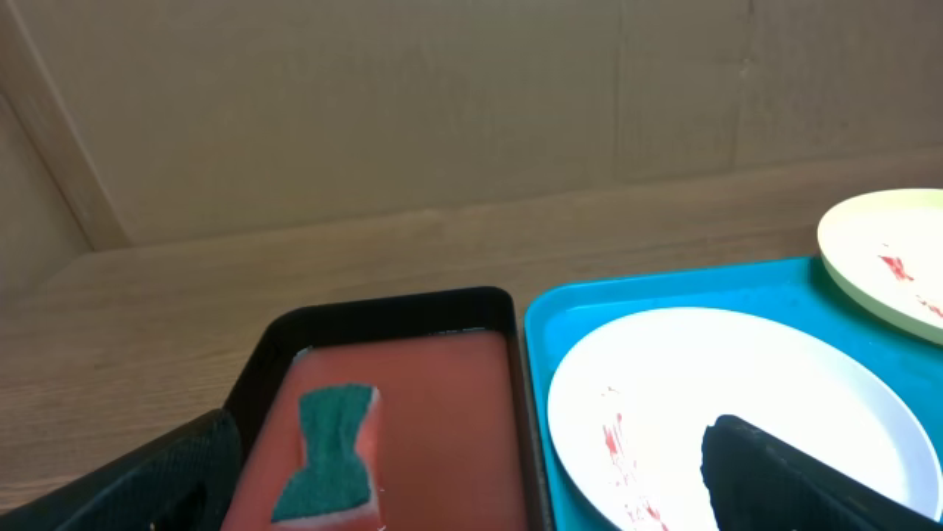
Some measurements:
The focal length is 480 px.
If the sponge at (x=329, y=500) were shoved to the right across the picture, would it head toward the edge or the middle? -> the middle
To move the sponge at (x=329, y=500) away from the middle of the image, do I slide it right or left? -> left
